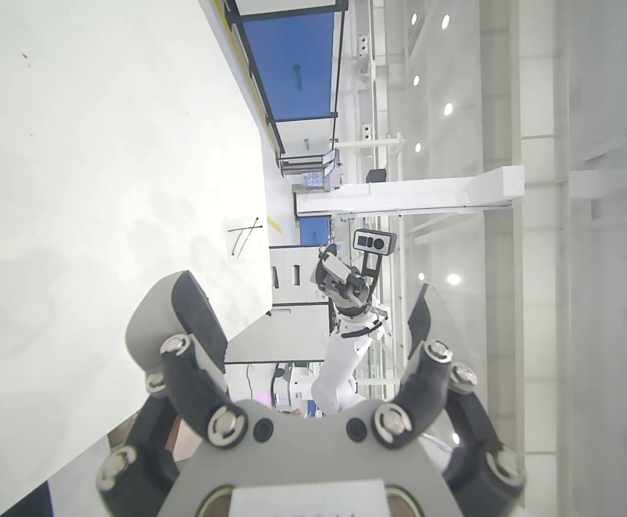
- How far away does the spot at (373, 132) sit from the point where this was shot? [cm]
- 429.2cm
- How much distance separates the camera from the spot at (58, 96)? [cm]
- 15.6cm
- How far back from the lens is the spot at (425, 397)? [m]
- 0.067m
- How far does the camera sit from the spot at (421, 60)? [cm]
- 391.6cm
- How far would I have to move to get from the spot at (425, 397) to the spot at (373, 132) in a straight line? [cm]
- 515.1cm
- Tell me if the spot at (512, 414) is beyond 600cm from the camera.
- no
